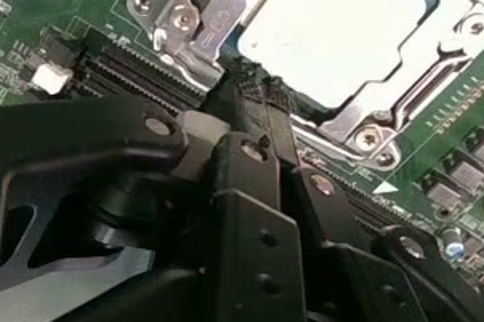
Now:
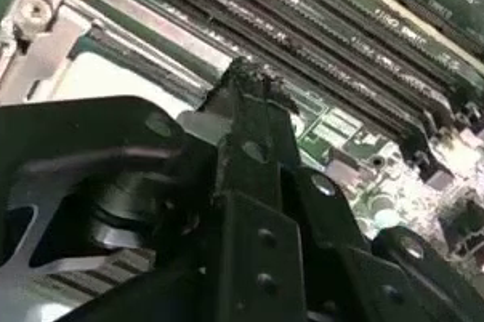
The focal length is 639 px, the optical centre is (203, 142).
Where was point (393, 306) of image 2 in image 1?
on the gripper
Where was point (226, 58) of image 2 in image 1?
out of view
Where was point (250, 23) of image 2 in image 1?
out of view
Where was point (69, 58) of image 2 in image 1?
out of view
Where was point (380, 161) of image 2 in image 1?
out of view
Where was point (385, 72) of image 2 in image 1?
out of view
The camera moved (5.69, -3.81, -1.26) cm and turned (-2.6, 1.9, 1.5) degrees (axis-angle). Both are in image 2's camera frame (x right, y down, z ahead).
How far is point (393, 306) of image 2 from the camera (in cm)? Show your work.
In image 1: it moves with the camera, so can't triangulate
Depth ≈ 8.8 cm
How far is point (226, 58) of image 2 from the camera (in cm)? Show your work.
In image 1: out of view, so can't triangulate
Depth ≈ 18.3 cm
